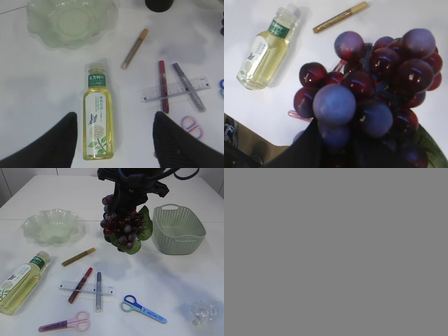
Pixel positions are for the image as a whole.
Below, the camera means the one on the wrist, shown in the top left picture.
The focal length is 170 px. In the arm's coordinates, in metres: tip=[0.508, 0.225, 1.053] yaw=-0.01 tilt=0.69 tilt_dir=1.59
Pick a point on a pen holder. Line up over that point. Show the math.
Pen holder: at (159, 5)
Going straight down, the gripper lands at: (116, 131)
Error right in the picture ≈ 0.117 m
Error up in the picture ≈ 0.331 m
Picture right, in the arm's axes = (cos(yaw), sin(yaw)) = (cos(-0.01), sin(-0.01)) = (1.000, -0.010)
Picture up, in the arm's axes = (-sin(yaw), cos(yaw)) = (0.010, 1.000)
Move = error right × picture right + error up × picture up = 0.117 × (1.000, -0.010) + 0.331 × (0.010, 1.000) = (0.120, 0.330) m
Target = tip + move = (0.508, 0.225) + (0.120, 0.330) = (0.628, 0.555) m
Length of the move = √(0.120² + 0.330²) = 0.351 m
Lined up to begin with (within 0.02 m)? 0.351 ≥ 0.02, so no
